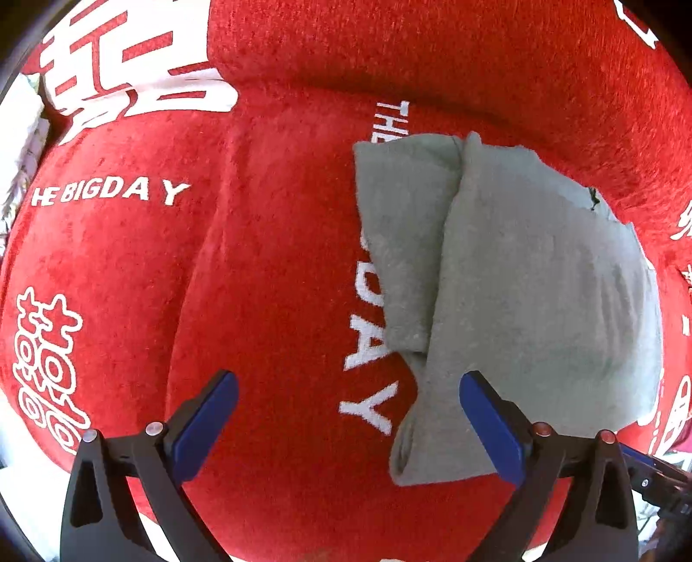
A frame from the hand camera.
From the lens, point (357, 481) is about 15.0 cm away.
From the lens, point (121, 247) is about 17.9 cm away.
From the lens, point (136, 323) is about 17.3 cm away.
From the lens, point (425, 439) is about 13.1 cm away.
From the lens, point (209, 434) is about 7.7 cm away.
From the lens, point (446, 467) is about 12.9 cm away.
